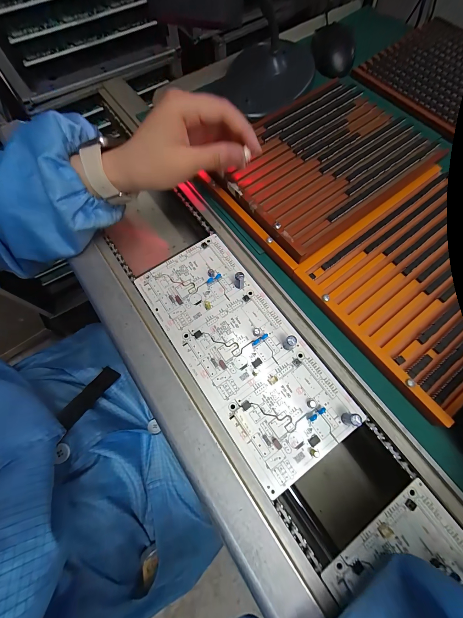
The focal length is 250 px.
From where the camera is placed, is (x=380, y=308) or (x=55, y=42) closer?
(x=380, y=308)

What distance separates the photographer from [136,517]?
305mm

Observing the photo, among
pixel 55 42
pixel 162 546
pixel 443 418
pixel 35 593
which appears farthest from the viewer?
pixel 55 42

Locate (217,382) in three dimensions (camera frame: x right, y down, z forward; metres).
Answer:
(-0.014, 0.072, 0.245)

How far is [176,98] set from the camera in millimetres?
191

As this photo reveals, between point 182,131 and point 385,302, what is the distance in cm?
24.1

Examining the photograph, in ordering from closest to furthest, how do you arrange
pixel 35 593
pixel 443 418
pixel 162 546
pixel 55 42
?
pixel 35 593 < pixel 443 418 < pixel 162 546 < pixel 55 42

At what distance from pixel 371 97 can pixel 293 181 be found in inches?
7.36

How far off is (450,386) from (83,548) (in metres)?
0.396

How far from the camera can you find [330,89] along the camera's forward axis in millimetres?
334

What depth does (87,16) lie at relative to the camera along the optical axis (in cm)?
43.2

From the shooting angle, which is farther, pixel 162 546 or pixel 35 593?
pixel 162 546

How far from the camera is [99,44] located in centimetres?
46.5

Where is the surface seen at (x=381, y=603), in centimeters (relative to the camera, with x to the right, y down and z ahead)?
(9.7, 19.0, 16.1)

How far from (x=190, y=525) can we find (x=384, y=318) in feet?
1.173

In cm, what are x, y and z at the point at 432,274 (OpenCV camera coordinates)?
(20.3, -3.4, 25.2)

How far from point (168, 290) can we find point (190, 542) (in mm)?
342

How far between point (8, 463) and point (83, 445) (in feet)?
0.342

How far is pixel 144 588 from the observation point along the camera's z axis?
30.3cm

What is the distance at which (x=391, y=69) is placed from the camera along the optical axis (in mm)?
369

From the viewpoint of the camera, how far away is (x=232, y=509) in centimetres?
19.9

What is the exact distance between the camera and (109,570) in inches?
11.03
